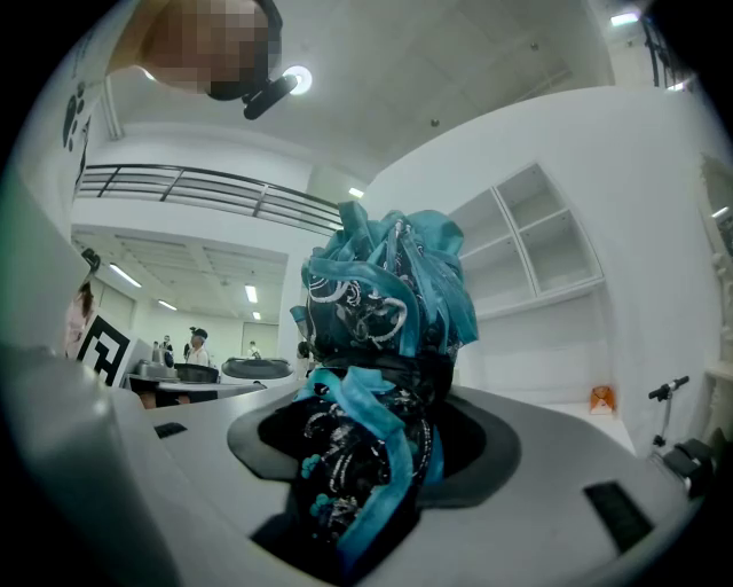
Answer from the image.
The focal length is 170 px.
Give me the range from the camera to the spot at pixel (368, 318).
8.9 cm
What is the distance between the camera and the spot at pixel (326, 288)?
9.2 cm
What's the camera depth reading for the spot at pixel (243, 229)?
191.4 cm
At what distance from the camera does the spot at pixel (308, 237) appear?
234.3 cm
